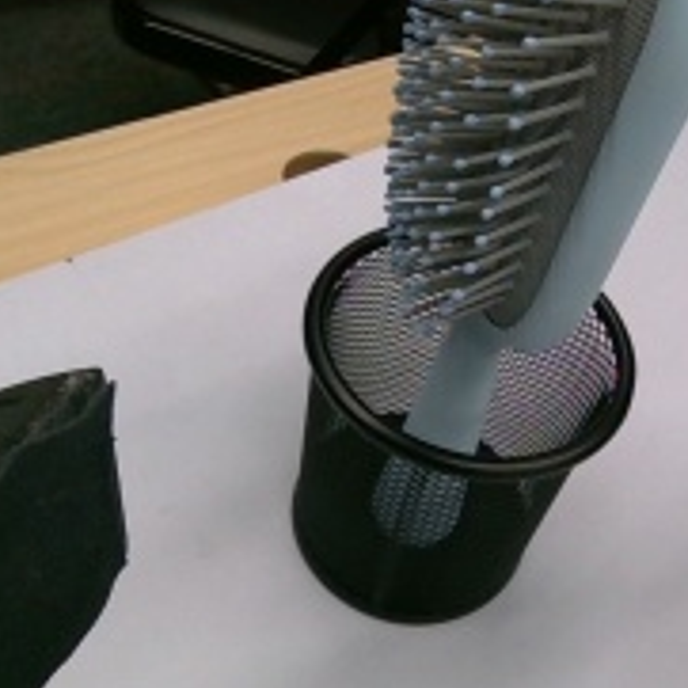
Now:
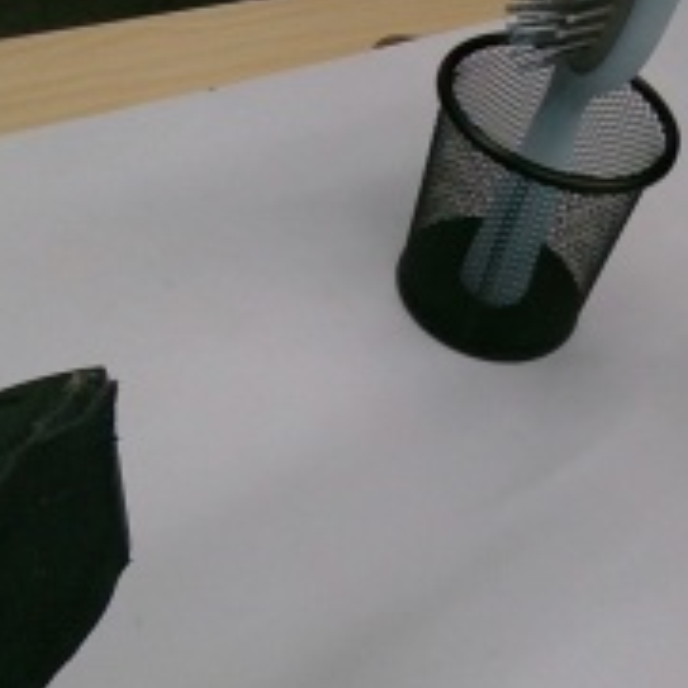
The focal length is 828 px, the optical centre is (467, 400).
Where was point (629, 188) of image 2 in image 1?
[559, 465]
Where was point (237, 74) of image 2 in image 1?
[115, 225]
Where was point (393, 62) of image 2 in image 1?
[299, 197]
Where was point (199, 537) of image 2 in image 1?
out of view
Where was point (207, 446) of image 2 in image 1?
out of view
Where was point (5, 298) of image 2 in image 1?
out of view
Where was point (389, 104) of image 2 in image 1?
[293, 260]
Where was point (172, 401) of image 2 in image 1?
out of view
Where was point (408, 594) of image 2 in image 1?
out of view
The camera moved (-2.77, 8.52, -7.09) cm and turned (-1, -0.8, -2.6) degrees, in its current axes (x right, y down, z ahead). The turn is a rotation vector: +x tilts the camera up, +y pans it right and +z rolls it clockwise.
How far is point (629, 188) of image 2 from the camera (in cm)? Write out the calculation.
Match in image 1: (559, 465)
Lens distortion: small
Without the rotation = (559, 465) rotated by (1, 0.8, 2.6) degrees = (568, 455)
Disparity in y = 455 − 188 = 267 px
Pixels from centre = 455 − 400 = 55 px
Depth = (focal length × move down − pixels from centre × move ahead) / disparity = (828 × 8.52 − 55 × (-7.09)) / 267 = (7054.56 − (-389.95)) / 267 = 7444.51 / 267 = 27.9 cm
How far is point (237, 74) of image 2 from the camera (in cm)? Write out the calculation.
Match in image 1: (115, 225)
Lens distortion: small
Without the rotation = (115, 225) rotated by (1, 0.8, 2.6) degrees = (136, 195)
Disparity in y = 195 − 74 = 121 px
Pixels from centre = 195 − 400 = -205 px
Depth = (focal length × move down − pixels from centre × move ahead) / disparity = (828 × 8.52 − (-205) × (-7.09)) / 121 = (7054.56 − 1453.45) / 121 = 5601.11 / 121 = 46.3 cm
